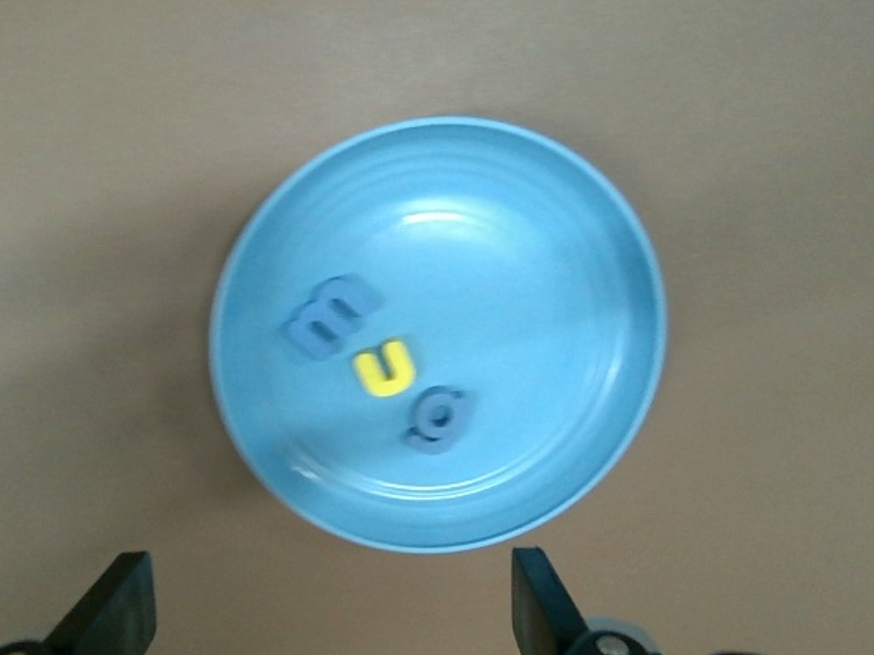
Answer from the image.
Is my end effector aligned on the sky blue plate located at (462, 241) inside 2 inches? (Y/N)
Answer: N
